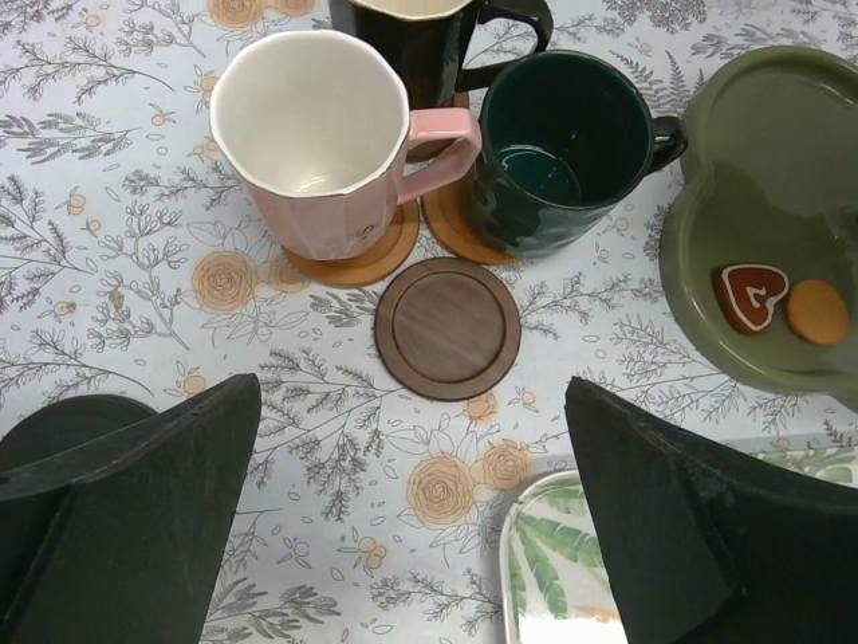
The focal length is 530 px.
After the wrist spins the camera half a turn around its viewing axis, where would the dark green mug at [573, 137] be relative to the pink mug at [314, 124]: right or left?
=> left
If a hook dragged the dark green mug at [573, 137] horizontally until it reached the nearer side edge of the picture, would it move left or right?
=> right
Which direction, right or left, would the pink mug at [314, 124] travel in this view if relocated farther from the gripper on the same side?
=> left
